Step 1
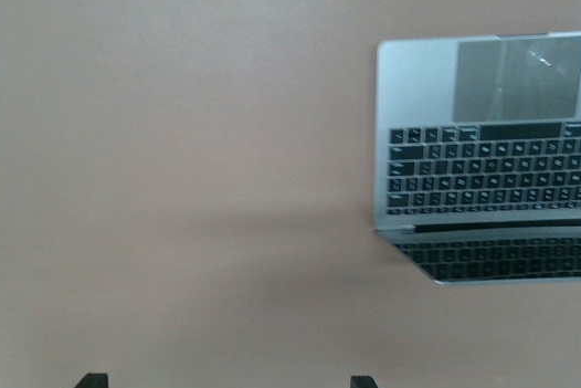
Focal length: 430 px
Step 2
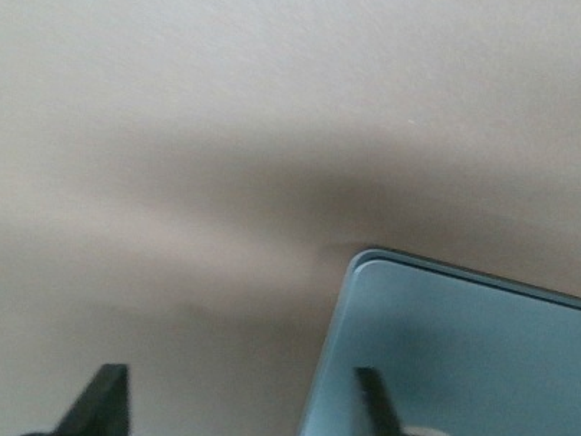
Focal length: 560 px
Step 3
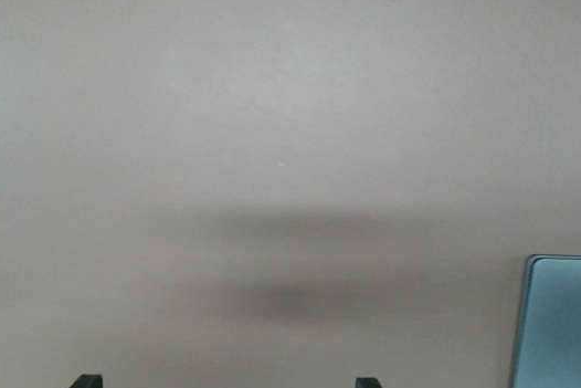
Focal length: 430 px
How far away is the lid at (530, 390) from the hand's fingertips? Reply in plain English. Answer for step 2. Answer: The separation between the fingertips and the lid at (530, 390) measures 13.0 cm.
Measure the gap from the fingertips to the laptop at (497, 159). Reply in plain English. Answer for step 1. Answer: The straight-line distance between the gripper tips and the laptop at (497, 159) is 44.7 cm.
